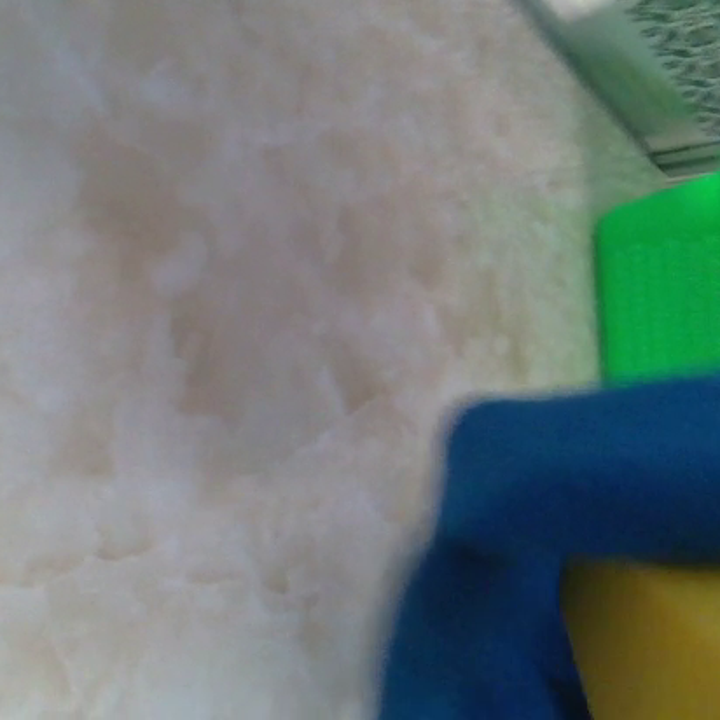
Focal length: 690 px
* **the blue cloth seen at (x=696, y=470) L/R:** Right
